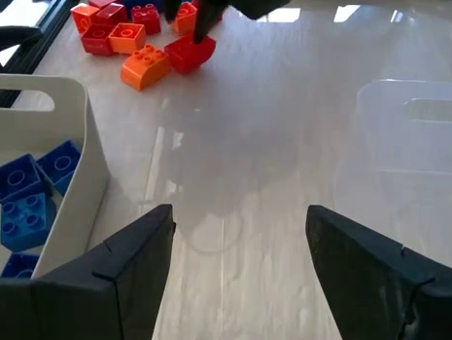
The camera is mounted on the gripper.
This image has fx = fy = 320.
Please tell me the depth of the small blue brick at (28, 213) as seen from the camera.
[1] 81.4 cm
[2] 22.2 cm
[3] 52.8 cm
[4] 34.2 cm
2
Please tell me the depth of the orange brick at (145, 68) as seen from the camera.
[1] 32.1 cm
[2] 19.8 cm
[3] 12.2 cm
1
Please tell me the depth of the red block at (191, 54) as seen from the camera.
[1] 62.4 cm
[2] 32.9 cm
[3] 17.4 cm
2
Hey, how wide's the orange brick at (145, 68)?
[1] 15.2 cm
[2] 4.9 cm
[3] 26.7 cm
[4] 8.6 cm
2
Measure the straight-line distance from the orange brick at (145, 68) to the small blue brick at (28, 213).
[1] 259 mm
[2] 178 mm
2
